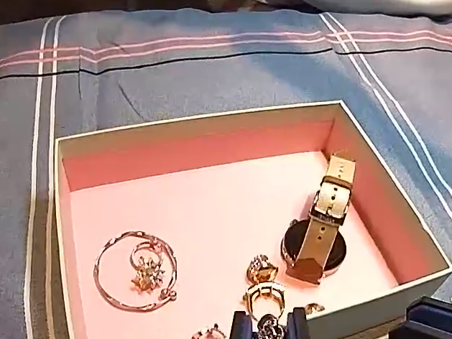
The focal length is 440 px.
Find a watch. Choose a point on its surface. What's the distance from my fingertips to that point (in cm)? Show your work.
Where the fingertips would meet: pixel (270, 324), depth: about 13.1 cm
Watch: pixel (309, 258), depth: about 25.2 cm
Ahead = object depth - fingertip depth = 25.2 - 13.1 = 12.1 cm
Right of the fingertips: about 2.2 cm
Down from the fingertips: about -0.6 cm
Distance = sqrt(ahead^2 + right^2 + down^2) = sqrt(12.1^2 + 2.2^2 + (-0.6)^2) = 12.3 cm
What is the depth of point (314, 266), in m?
0.255
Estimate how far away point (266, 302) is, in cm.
25.2
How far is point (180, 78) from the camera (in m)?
0.366
